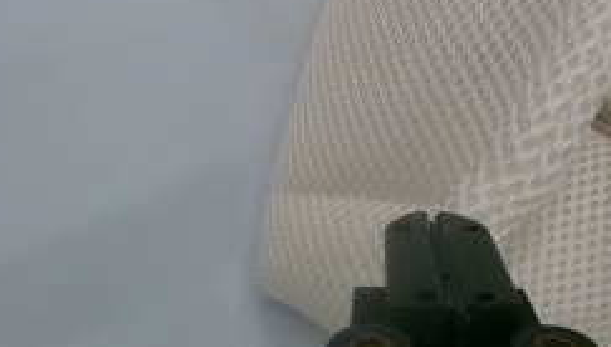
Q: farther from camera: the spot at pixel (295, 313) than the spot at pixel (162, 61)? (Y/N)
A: N
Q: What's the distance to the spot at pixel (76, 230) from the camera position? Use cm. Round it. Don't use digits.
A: Nineteen centimetres
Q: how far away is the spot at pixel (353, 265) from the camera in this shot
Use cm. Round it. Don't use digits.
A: Sixteen centimetres
